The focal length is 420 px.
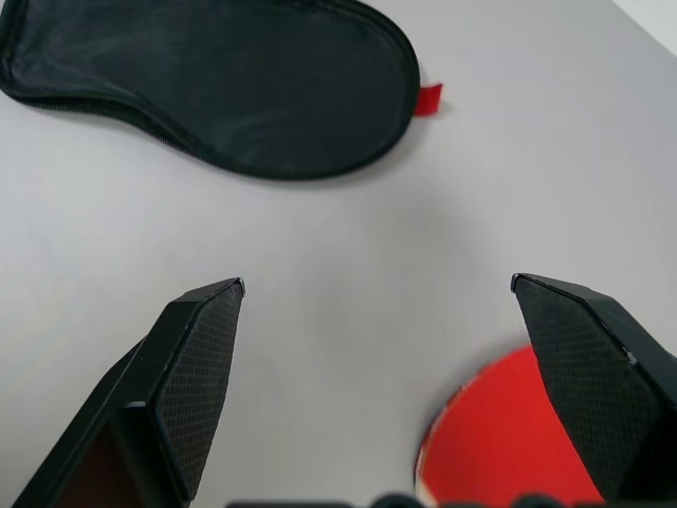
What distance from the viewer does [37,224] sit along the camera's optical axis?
0.219m

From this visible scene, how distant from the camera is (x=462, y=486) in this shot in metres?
0.205

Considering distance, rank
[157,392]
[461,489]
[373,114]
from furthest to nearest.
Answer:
[373,114] > [461,489] > [157,392]

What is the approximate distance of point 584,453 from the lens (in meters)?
0.074

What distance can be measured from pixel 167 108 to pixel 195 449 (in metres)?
0.237

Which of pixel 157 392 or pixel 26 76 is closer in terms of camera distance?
pixel 157 392

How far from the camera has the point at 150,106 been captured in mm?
255

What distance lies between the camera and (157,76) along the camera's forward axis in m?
0.263

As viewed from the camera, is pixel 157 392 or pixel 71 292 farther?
pixel 71 292

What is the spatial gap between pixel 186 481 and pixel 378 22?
0.326 meters

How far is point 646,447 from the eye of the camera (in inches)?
2.38

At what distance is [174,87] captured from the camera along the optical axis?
0.860ft

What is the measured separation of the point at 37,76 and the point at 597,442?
12.89 inches

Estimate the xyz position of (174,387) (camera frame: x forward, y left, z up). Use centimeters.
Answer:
(6.4, 2.5, -2.0)

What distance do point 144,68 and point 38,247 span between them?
0.131 meters

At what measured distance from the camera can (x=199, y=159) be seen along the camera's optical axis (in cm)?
25.3

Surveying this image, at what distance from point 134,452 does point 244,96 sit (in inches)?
9.73

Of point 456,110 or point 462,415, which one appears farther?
point 456,110

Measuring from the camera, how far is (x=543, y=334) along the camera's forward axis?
3.56 inches

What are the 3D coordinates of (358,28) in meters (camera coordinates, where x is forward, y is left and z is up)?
(0.305, -0.018, 0.171)

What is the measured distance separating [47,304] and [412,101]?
0.252m

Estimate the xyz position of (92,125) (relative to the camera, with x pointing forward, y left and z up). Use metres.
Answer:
(0.249, 0.148, 0.081)

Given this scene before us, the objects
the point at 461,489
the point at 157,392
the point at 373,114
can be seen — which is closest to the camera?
the point at 157,392
